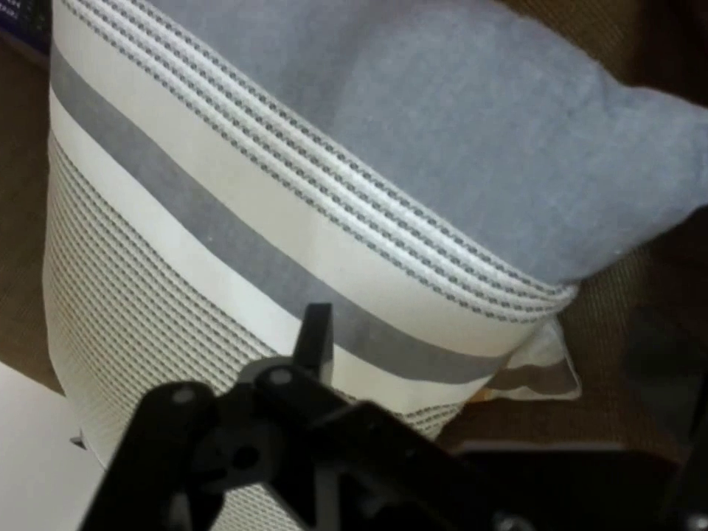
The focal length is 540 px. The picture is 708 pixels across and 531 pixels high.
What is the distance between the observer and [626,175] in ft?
0.640

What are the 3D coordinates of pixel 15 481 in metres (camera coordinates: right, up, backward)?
(-1.118, -0.716, -1.829)

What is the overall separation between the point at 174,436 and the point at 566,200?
6.58 inches

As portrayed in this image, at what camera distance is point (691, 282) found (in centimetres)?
36.9

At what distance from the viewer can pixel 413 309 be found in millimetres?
225

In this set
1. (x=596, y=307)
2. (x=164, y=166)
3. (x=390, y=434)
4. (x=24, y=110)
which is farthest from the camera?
(x=24, y=110)

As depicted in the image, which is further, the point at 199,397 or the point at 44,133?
the point at 44,133

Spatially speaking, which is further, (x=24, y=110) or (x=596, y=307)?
(x=24, y=110)

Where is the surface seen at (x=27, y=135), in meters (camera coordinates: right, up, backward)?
(-0.350, 0.140, -0.595)

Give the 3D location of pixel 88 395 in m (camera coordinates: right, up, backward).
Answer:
(-0.173, -0.085, -0.360)

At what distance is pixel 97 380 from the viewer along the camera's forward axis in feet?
1.133

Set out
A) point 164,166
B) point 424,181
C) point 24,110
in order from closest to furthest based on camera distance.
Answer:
1. point 424,181
2. point 164,166
3. point 24,110

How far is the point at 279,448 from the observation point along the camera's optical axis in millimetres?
117

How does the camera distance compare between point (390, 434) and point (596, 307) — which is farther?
point (596, 307)

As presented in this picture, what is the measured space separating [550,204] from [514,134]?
0.101 feet

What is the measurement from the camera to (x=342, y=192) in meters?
0.223

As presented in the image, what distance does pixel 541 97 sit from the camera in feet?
0.673

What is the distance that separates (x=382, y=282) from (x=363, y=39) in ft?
0.324

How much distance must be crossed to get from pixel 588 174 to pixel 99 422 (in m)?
0.333

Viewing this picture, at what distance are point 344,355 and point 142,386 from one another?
0.146m

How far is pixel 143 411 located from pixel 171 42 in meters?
0.192

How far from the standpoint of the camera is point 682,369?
127 mm

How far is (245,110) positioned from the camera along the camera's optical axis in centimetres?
23.3
